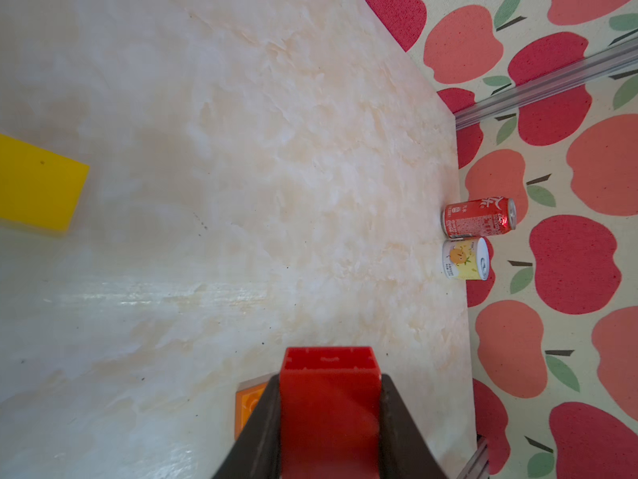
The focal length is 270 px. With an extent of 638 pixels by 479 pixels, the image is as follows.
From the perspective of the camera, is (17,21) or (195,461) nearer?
(17,21)

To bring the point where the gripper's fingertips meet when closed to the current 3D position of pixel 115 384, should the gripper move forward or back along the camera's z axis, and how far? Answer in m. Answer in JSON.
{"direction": "forward", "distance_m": 0.062}

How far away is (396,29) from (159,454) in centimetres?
63.1

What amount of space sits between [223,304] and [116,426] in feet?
0.273

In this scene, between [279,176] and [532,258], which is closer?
[279,176]

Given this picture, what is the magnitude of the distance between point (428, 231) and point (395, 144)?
0.161m

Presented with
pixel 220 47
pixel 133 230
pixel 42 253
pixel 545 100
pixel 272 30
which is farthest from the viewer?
pixel 545 100

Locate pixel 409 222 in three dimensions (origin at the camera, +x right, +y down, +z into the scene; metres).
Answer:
(0.150, -0.027, 0.433)

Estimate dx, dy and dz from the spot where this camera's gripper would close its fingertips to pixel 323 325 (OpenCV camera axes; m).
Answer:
(0.002, 0.034, 0.180)

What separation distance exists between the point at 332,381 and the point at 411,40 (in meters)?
0.615

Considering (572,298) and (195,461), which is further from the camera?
(572,298)

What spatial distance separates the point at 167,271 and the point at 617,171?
766mm

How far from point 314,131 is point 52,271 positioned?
237 mm

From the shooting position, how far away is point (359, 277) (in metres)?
0.324

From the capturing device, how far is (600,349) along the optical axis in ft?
1.576

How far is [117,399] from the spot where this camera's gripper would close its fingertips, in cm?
13.8

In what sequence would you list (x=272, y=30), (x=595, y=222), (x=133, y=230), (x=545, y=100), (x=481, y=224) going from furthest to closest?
(x=545, y=100) → (x=595, y=222) → (x=481, y=224) → (x=272, y=30) → (x=133, y=230)

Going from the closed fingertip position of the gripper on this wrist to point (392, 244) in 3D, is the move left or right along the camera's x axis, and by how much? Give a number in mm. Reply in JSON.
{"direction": "right", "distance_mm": 105}

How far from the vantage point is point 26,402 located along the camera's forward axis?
0.135 meters

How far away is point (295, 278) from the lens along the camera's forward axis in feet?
0.843

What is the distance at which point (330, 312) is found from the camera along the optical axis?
28.5 cm

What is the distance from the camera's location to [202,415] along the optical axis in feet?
0.620

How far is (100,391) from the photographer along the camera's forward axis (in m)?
0.154

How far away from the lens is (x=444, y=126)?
597 mm

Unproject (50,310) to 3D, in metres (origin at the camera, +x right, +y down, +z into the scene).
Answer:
(-0.138, 0.034, 0.143)

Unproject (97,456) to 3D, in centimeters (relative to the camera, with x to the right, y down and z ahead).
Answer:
(-11.9, 10.9, 15.1)

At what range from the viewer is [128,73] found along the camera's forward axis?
0.577ft
